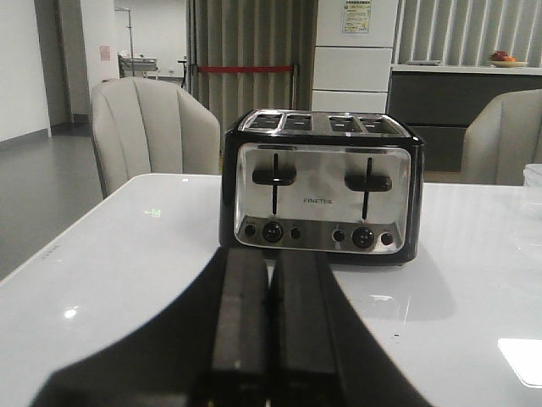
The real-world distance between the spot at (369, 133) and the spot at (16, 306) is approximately 45.2 centimetres.
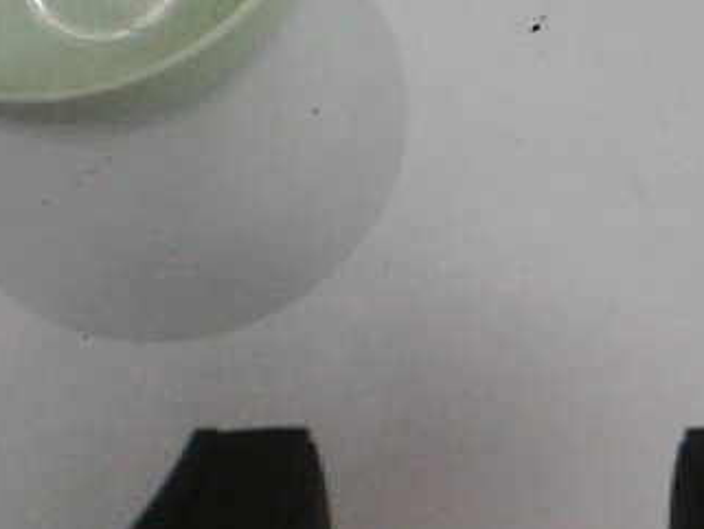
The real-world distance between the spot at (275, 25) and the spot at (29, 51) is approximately 7.3 centimetres.
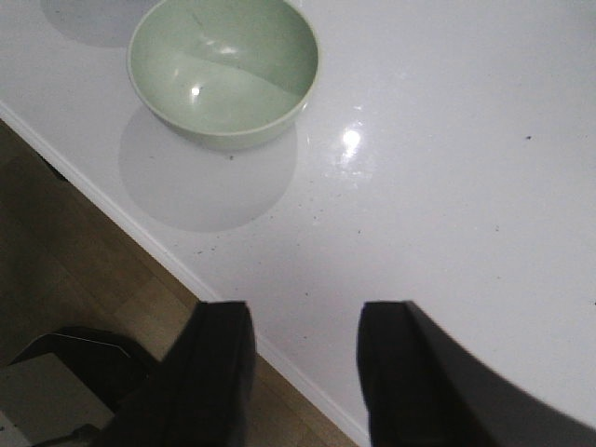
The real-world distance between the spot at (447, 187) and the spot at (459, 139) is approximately 4.8 centimetres.
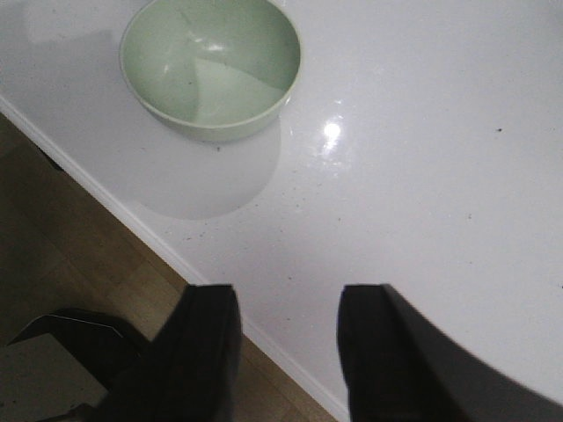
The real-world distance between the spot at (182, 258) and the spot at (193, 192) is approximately 5.3 centimetres.
